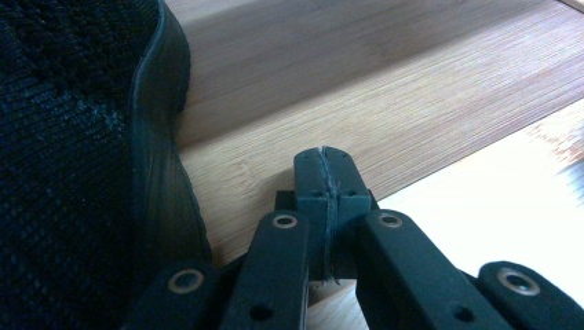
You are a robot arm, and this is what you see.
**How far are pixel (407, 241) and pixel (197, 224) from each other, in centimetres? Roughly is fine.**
7 centimetres

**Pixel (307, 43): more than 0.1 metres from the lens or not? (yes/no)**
yes

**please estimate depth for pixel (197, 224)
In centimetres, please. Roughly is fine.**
11 centimetres

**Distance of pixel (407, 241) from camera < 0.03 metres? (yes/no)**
no

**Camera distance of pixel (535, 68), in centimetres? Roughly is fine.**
14 centimetres

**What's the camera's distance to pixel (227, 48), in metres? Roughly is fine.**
0.17 metres

